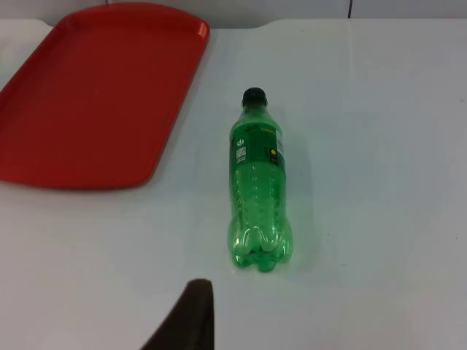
Q: In a top-bottom mirrored copy of this photo, which side shows the red tray at pixel (90, 106), right or left?
A: Left.
Q: Which side edge of the image, left or right, would the red tray at pixel (90, 106) reach first if pushed sideways along the shortest route out?
A: Left.
Q: Starting a slow downward pan at the top of the picture, which would a viewer see before the other: the black cap at pixel (253, 96) or the bottle at pixel (260, 232)?
A: The black cap.
